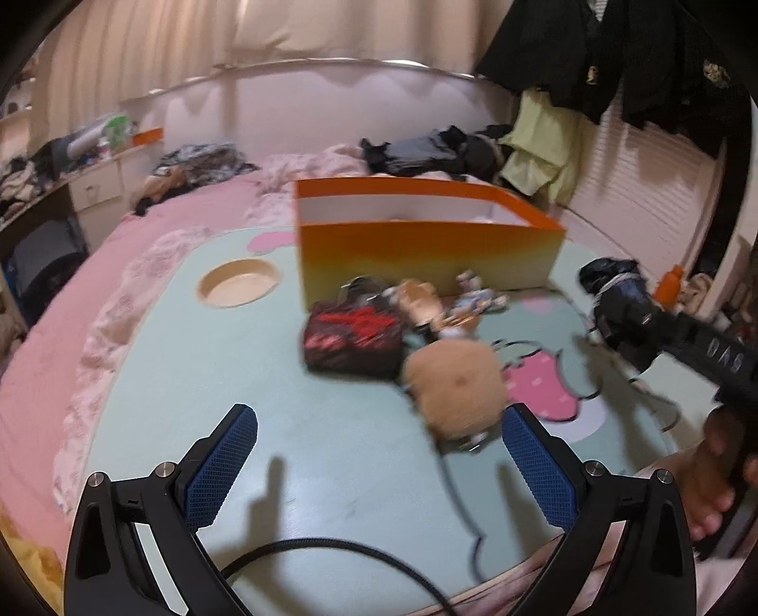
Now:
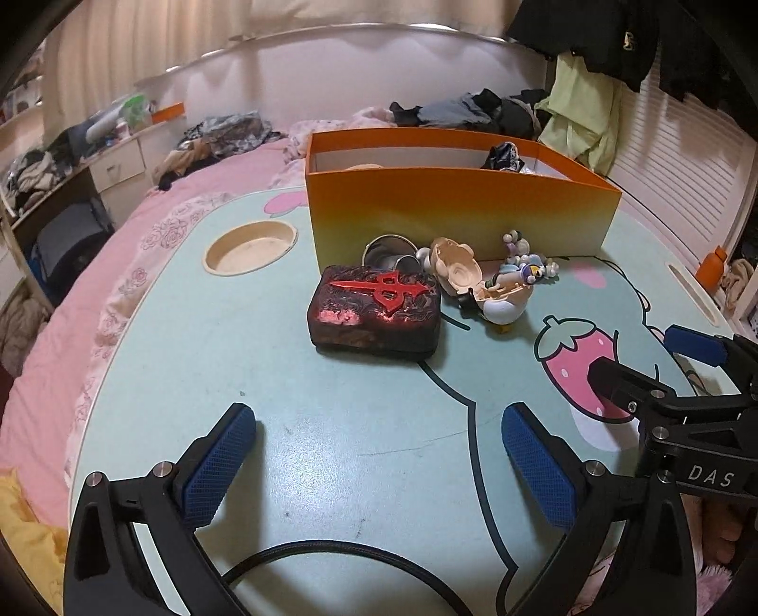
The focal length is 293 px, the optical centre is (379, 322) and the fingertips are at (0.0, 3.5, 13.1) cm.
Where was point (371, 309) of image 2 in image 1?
[351, 337]
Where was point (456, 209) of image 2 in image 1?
[418, 255]
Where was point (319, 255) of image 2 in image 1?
[306, 293]
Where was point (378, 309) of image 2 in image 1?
[357, 337]
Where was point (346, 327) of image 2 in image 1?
[331, 351]
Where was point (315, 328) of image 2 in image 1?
[304, 352]
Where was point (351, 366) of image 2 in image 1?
[335, 384]
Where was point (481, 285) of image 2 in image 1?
[438, 317]
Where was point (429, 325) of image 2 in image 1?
[397, 349]
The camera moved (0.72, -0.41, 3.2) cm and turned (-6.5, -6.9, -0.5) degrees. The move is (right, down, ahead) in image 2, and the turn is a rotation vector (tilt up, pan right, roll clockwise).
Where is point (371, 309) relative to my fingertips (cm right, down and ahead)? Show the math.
Match in image 1: (351, 337)
Lens distortion: small
Corrected for the turn = (351, 337) rotated by (6.5, 6.9, 0.5) degrees = (386, 304)
Disparity in x = 386 - 371 = 15 px
Pixels from centre = 386 - 379 = 7 px
Depth = (focal length * move right - pixels from centre * move ahead) / disparity = (293 * 0.72 - 7 * 3.2) / 15 = (210.96 - 22.4) / 15 = 188.56 / 15 = 12.6 cm
Right of the camera = (x - centre x) * depth / focal length = (371 - 379) * 12.6 / 293 = -0.3 cm
Down from the camera = (y - centre y) * depth / focal length = (309 - 322) * 12.6 / 293 = -0.6 cm
Offset = (right, down, depth) - fingertips = (-0.3, -0.6, 12.6) - (0.0, 3.5, 13.1) = (-0.3, -4.1, -0.5) cm
Would the fingertips close on that exact spot? no
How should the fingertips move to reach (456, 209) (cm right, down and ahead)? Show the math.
Match in image 1: (418, 255)
Lens distortion: small
Corrected for the turn = (418, 255) rotated by (6.5, 6.9, 0.5) degrees = (457, 217)
Disparity in y = 217 - 209 = 8 px, too small to triangulate
Depth by eye ≈ 15.4 cm
Right of the camera ≈ 4.4 cm
Down from the camera ≈ -6.5 cm
Offset = (right, down, depth) - fingertips = (4.4, -6.5, 15.4) - (0.0, 3.5, 13.1) = (4.4, -10.0, 2.3) cm
Would the fingertips close on that exact spot? no
